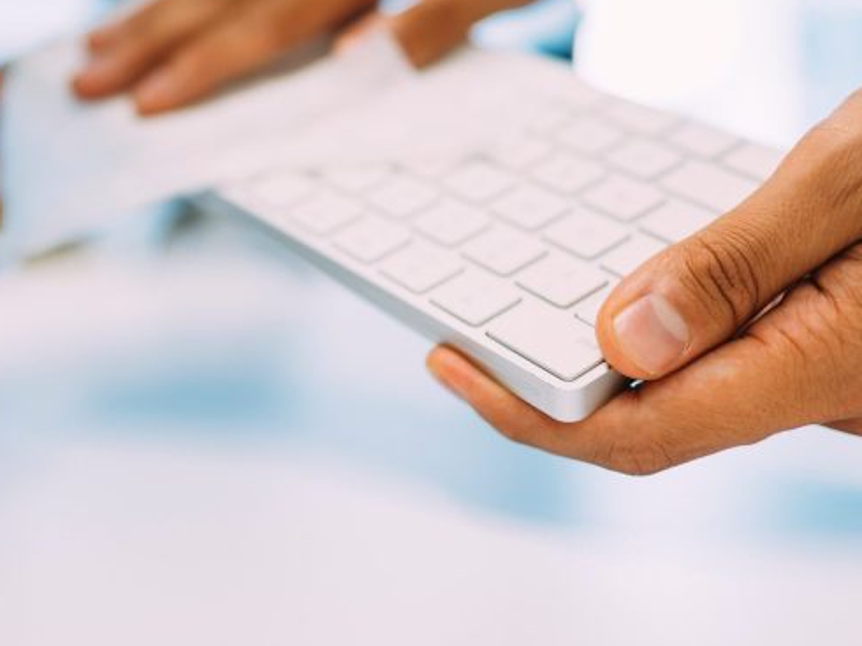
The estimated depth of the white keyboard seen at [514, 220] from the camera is 36.3 cm.
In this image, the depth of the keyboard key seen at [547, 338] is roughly 31.9 cm.
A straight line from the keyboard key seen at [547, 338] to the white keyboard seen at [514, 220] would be 5.1 cm long.
